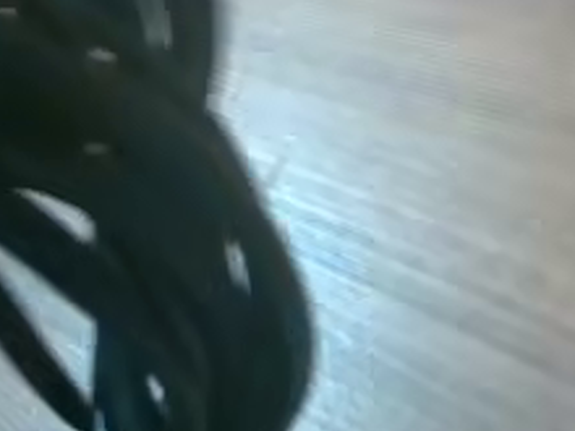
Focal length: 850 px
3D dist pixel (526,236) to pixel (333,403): 0.074 meters.
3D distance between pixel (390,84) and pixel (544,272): 0.088 meters.
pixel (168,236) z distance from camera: 0.078 meters.
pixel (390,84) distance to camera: 0.297 meters.
